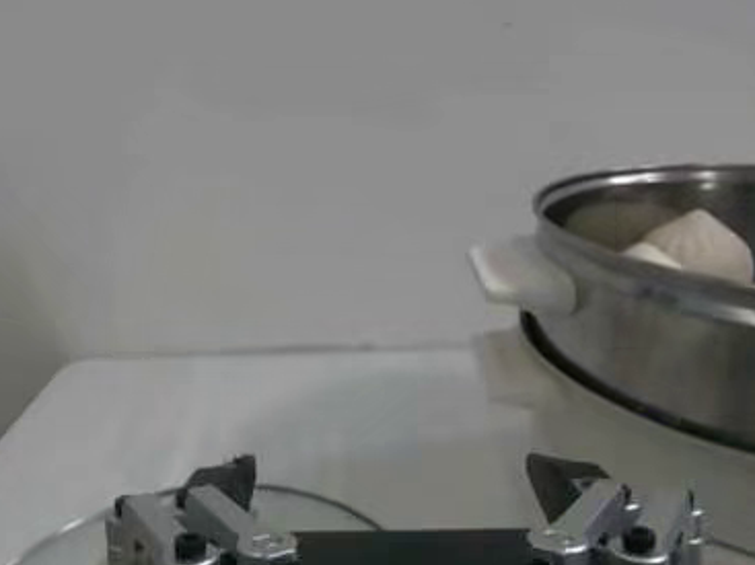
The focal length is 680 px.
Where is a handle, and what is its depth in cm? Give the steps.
Position in the image: (523, 280)
Endpoints: (476, 275), (566, 275)
Span in the image = 566 − 476 = 90 px
Actual span ≈ 4.8 cm
Distance = focal length × actual span / span in the image = 680 × 4.8 / 90 = 36.3 cm
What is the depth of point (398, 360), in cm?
70.1
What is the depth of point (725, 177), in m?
0.488
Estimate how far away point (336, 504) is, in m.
0.482
